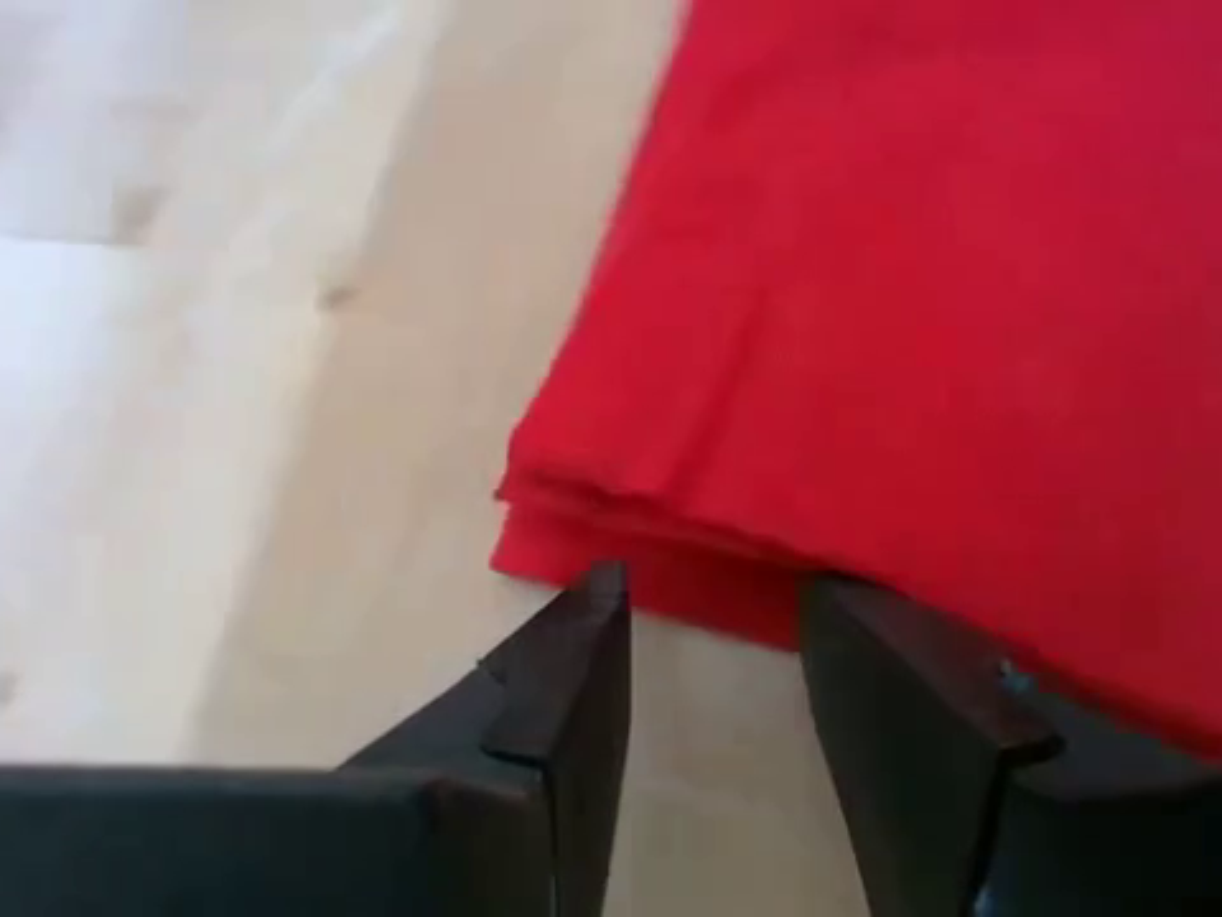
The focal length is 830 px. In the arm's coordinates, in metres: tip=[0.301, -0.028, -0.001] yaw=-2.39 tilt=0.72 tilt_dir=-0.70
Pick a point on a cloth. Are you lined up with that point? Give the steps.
Cloth: pixel (983, 360)
Spot straight below the gripper: (715, 620)
Error right in the picture ≈ 0.039 m
Error up in the picture ≈ 0.035 m
Picture right, in the arm's axes = (cos(yaw), sin(yaw)) = (cos(-2.39), sin(-2.39)) = (-0.731, -0.683)
Picture up, in the arm's axes = (-sin(yaw), cos(yaw)) = (0.683, -0.731)
Move = error right × picture right + error up × picture up = 0.039 × (-0.731, -0.683) + 0.035 × (0.683, -0.731) = (-0.005, -0.052) m
Target = tip + move = (0.301, -0.028) + (-0.005, -0.052) = (0.296, -0.080) m
Distance to move = √((-0.005)² + (-0.052)²) = 0.052 m
Lined up (within 0.02 m)? 0.052 ≥ 0.02, so no
